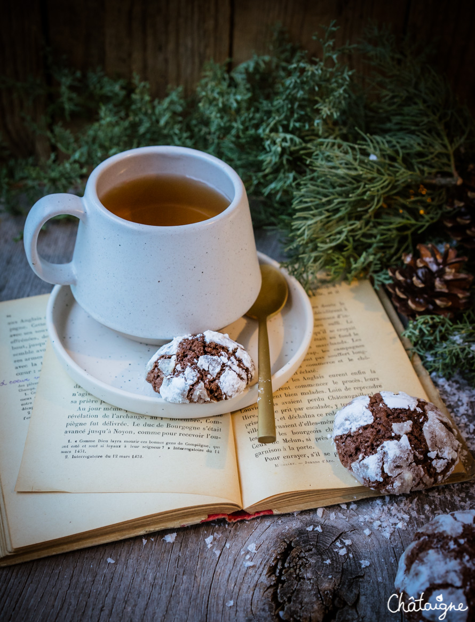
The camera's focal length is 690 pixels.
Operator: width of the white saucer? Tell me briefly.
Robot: About 5.5 inches across.
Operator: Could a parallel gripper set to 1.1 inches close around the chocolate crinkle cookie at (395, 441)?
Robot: nope
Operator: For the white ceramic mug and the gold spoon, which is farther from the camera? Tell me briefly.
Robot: My answer is the gold spoon.
